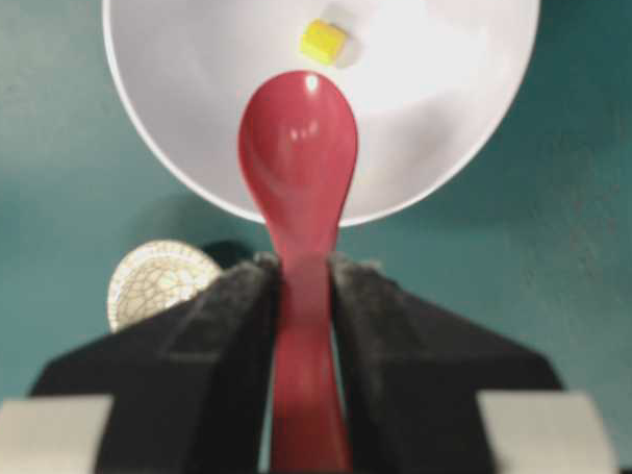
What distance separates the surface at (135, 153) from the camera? Approx. 34cm
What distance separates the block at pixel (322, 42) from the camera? Approx. 30cm
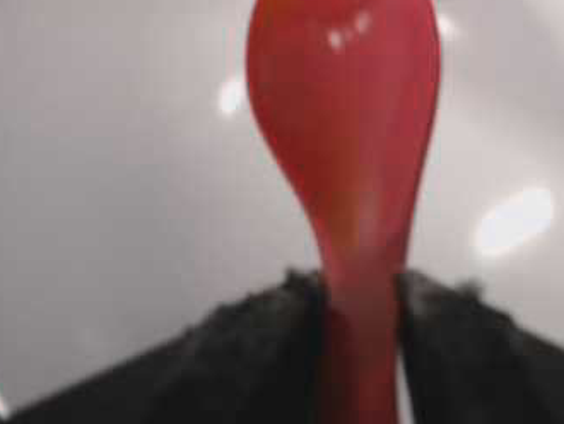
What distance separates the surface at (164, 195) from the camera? Approx. 27cm
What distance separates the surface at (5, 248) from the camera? Approx. 25cm
